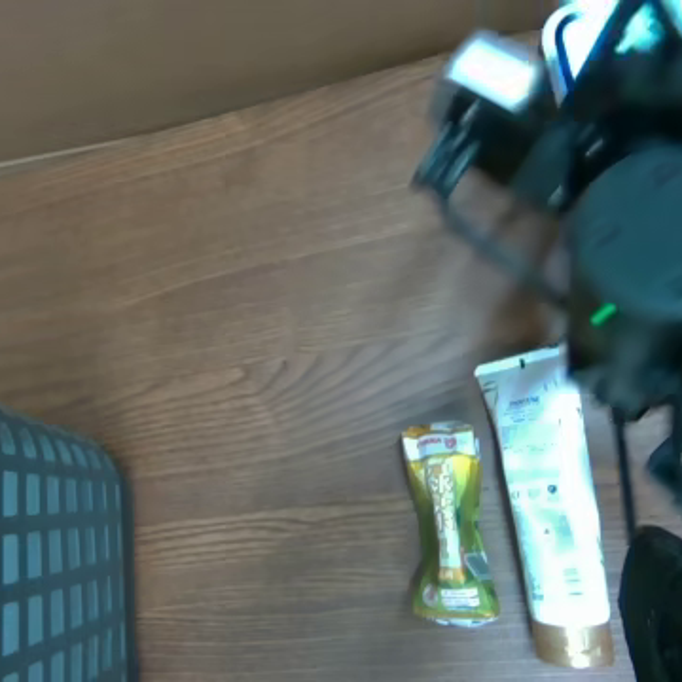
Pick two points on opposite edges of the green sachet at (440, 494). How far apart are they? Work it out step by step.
True size ≈ 13.3 cm
Edges: (432, 422), (457, 623)
Size in pixels = √((457 - 432)² + (623 - 422)²) = 203 px
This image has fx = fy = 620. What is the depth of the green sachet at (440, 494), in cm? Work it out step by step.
Distance from the camera = focal length · true size / size in pixels = 620 · 13.3 / 203 = 40.6 cm
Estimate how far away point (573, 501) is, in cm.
41.2
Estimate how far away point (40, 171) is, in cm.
64.5
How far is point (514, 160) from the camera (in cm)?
29.9
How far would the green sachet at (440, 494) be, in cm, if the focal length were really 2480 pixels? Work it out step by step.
Distance from the camera = focal length · true size / size in pixels = 2480 · 13.3 / 203 = 162.5 cm
